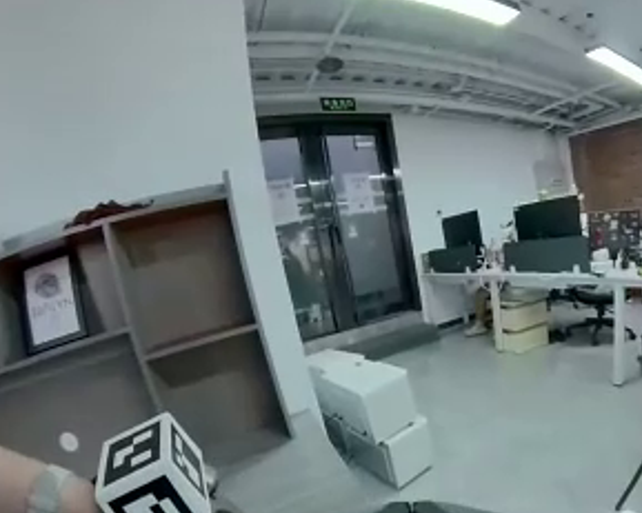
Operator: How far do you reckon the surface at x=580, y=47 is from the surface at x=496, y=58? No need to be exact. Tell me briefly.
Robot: That's roughly 87 centimeters.
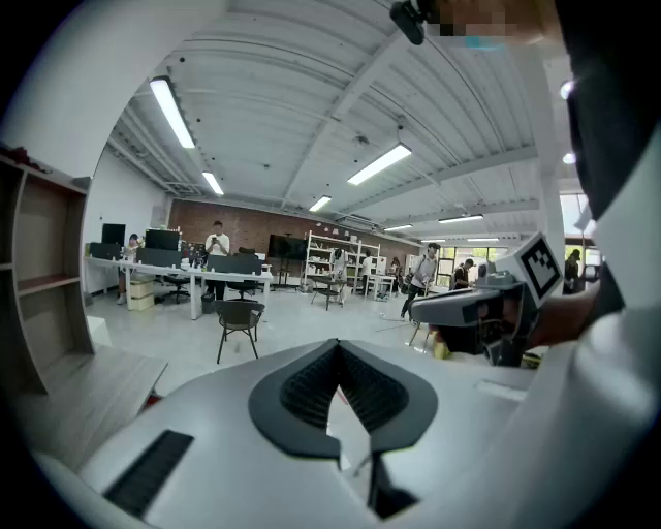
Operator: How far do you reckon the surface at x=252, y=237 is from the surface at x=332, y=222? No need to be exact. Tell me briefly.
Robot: That's roughly 277 centimeters.
